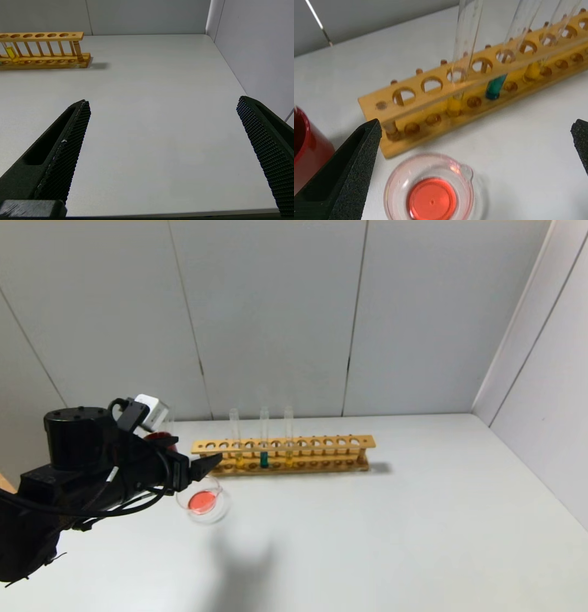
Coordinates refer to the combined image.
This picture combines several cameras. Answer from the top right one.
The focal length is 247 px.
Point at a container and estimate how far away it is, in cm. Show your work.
Position in the image: (430, 197)
Edge pixels: (384, 197), (473, 197)
Size in pixels = 473 - 384 = 89 px
Physical size ≈ 10.2 cm
Distance = focal length · physical size / size in pixels = 247 · 10.2 / 89 = 28.3 cm
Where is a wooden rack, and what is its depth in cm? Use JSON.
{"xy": [505, 72], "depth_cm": 26.9}
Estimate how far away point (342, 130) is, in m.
0.323
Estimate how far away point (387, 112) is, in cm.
23.5
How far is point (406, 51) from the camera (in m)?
0.389
